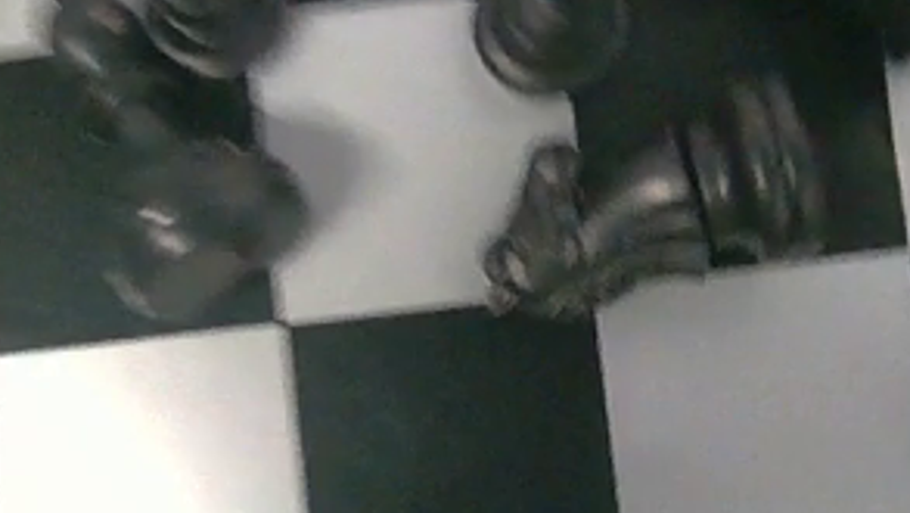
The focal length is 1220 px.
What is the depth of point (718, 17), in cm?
12.3
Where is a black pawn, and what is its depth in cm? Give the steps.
Position in the image: (554, 17)
Edges: (476, 10), (625, 10)
Size in pixels = 625 - 476 = 149 px
Real size ~ 1.4 cm
Distance from the camera = focal length * real size / size in pixels = 1220 * 1.4 / 149 = 11.5 cm
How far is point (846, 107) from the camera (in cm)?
12.2
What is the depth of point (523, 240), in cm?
11.7
